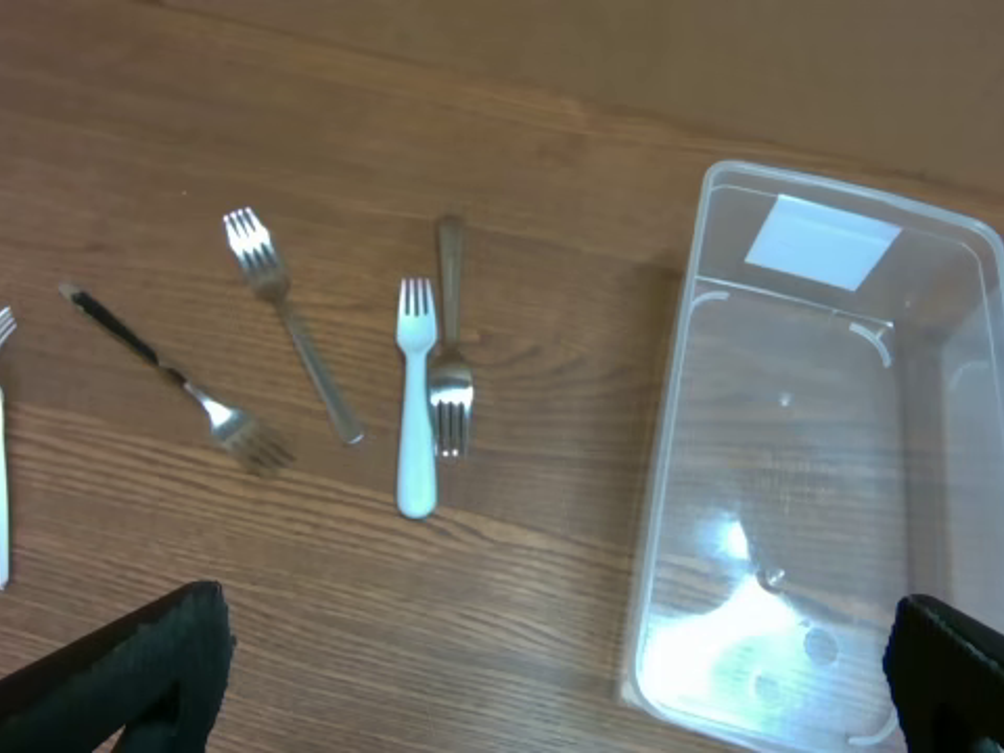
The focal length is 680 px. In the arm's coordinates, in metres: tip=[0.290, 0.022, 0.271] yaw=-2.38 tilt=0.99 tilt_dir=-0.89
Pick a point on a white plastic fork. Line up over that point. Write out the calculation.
White plastic fork: at (419, 333)
Spot straight below the gripper: (489, 731)
Offset right in the picture ≈ -0.059 m
Offset up in the picture ≈ 0.226 m
Picture right, in the arm's axes = (cos(yaw), sin(yaw)) = (cos(-2.38), sin(-2.38)) = (-0.724, -0.690)
Picture up, in the arm's axes = (-sin(yaw), cos(yaw)) = (0.690, -0.724)
Move = offset right * picture right + offset up * picture up = -0.059 * (-0.724, -0.690) + 0.226 * (0.690, -0.724) = (0.199, -0.123) m
Goal = tip + move = (0.290, 0.022) + (0.199, -0.123) = (0.489, -0.101) m
Length of the move = sqrt(0.199^2 + (-0.123)^2) = 0.234 m
Lined up before the move (within 0.02 m)? 0.234 >= 0.02, so no
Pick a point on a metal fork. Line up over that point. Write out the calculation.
Metal fork: at (247, 233)
Spot straight below the gripper: (489, 731)
Offset right in the picture ≈ -0.180 m
Offset up in the picture ≈ 0.292 m
Picture right, in the arm's axes = (cos(yaw), sin(yaw)) = (cos(-2.38), sin(-2.38)) = (-0.724, -0.690)
Picture up, in the arm's axes = (-sin(yaw), cos(yaw)) = (0.690, -0.724)
Move = offset right * picture right + offset up * picture up = -0.180 * (-0.724, -0.690) + 0.292 * (0.690, -0.724) = (0.332, -0.087) m
Goal = tip + move = (0.290, 0.022) + (0.332, -0.087) = (0.622, -0.065) m
Length of the move = sqrt(0.332^2 + (-0.087)^2) = 0.343 m
Lined up before the move (within 0.02 m)? 0.343 >= 0.02, so no
